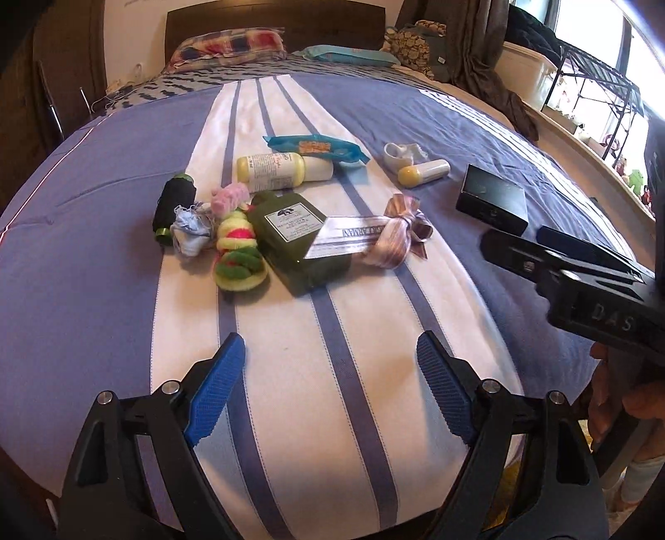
The white lotion bottle @ [285, 168] lies at roughly 19.4 cm from the camera.
Of the spot at pixel [531, 376] and the spot at pixel [350, 104], nearest the camera position is the spot at pixel [531, 376].
Between the spot at pixel [428, 143] and the ribbon bow @ [353, 237], the object deeper in the scene is the spot at pixel [428, 143].
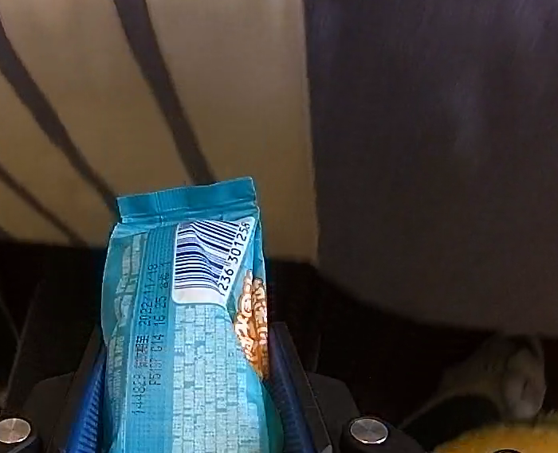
The blue snack packet @ [186, 398] lies at roughly 9.2 cm from the camera.
Of the slipper @ [496, 374] and the spot at pixel [317, 215], nearest the camera position is the spot at pixel [317, 215].
Between the spot at pixel [356, 358] and the spot at pixel [457, 87], the object deeper in the scene is the spot at pixel [356, 358].
